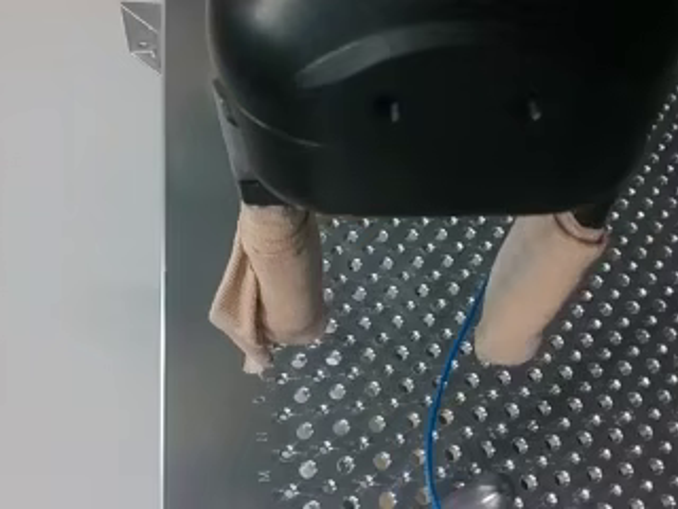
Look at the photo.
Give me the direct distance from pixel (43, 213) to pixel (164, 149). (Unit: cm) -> Around 8 cm.
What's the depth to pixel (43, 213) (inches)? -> I'd estimate 16 in.
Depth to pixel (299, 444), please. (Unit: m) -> I'd say 0.34 m.
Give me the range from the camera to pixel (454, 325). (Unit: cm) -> It's about 39 cm away.
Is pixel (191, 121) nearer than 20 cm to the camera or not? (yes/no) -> No.
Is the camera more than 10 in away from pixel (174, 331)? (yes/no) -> Yes.
